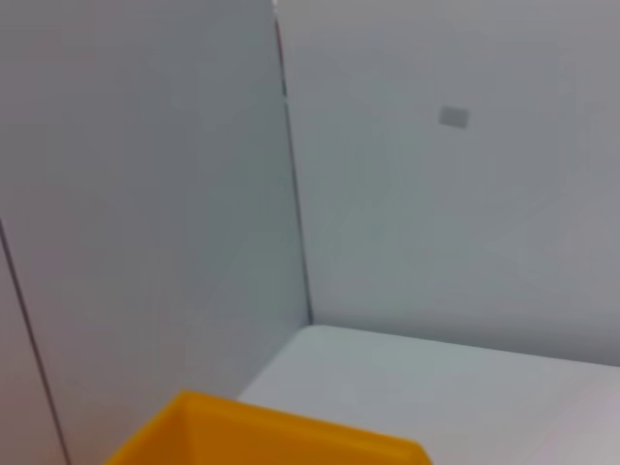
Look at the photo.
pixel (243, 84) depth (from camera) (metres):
0.64
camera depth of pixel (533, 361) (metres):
0.66
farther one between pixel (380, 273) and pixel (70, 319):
pixel (380, 273)
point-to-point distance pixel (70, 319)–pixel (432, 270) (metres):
0.44
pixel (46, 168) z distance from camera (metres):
0.41
